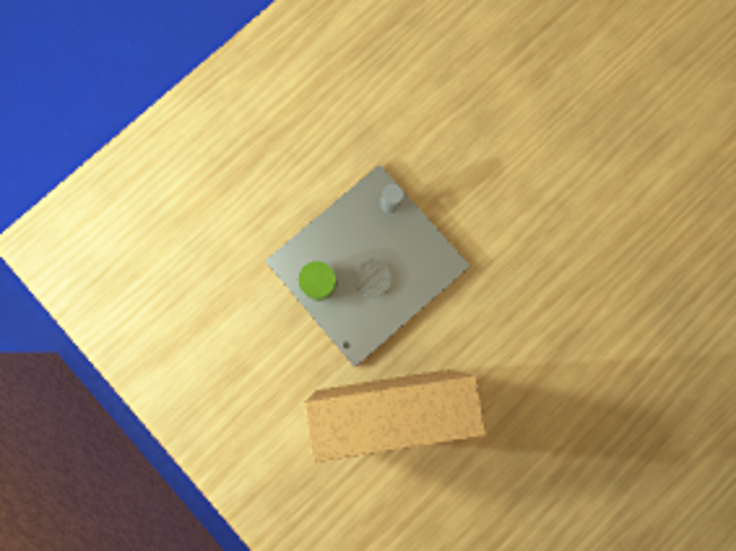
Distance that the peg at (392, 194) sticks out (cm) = 6 cm
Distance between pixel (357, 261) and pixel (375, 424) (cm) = 25 cm
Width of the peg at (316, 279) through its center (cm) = 4 cm
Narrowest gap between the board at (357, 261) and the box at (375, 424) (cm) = 2 cm
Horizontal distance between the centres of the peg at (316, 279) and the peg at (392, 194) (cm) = 12 cm
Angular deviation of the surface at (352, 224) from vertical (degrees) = 90°
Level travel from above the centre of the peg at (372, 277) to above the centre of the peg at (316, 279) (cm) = 6 cm
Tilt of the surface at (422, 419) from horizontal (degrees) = 0°
